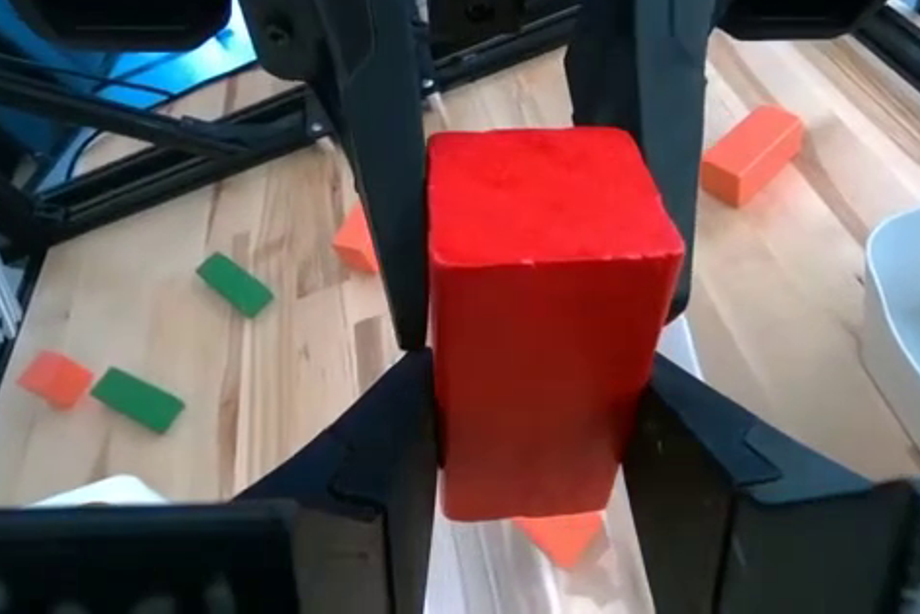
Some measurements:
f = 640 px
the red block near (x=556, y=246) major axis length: 6.2 centimetres
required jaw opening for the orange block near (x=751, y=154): 3.8 centimetres
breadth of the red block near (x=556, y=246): 2.9 centimetres
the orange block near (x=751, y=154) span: 6.9 centimetres
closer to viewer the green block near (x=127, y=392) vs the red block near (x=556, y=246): the red block
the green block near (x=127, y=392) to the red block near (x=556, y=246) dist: 46.0 centimetres
